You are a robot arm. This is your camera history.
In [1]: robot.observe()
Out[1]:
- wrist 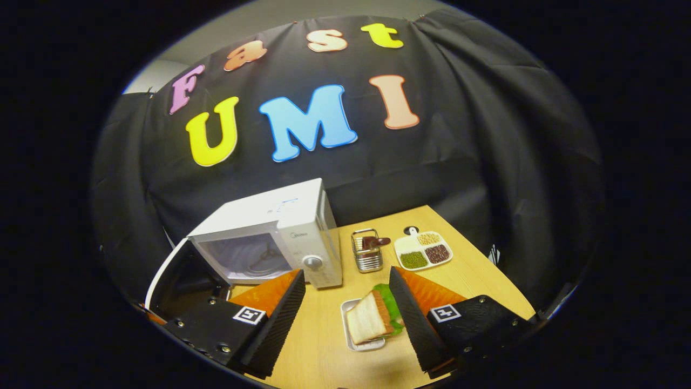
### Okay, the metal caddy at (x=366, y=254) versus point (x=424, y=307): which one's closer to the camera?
Point (x=424, y=307).

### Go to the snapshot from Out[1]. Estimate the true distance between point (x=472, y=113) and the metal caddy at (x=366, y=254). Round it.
Looks like 83 cm.

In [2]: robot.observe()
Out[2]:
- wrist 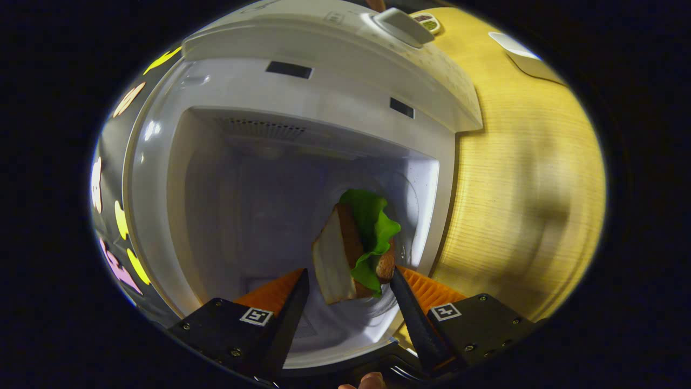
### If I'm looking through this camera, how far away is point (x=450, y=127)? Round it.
About 11 cm.

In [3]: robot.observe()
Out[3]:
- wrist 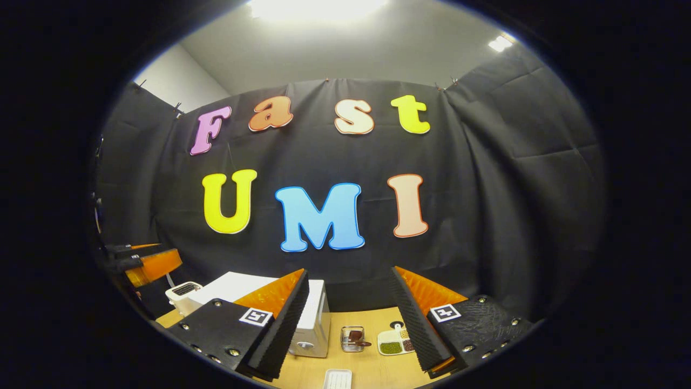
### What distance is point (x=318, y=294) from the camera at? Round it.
Roughly 46 cm.

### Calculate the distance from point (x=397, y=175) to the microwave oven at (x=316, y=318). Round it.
roughly 67 cm

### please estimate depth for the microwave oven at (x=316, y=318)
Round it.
It's 33 cm away.

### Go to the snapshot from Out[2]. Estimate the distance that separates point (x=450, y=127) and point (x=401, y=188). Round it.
About 7 cm.

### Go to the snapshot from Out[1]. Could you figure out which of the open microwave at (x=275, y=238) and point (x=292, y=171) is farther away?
That would be point (x=292, y=171).

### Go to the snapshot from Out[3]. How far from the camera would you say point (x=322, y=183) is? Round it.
69 cm, roughly.

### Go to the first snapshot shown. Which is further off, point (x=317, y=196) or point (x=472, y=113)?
Point (x=472, y=113).

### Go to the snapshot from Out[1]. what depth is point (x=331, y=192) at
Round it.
Looks like 69 cm.

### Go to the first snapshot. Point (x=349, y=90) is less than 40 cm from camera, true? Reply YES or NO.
NO

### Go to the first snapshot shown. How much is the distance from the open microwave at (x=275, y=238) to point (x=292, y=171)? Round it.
My estimate is 37 cm.

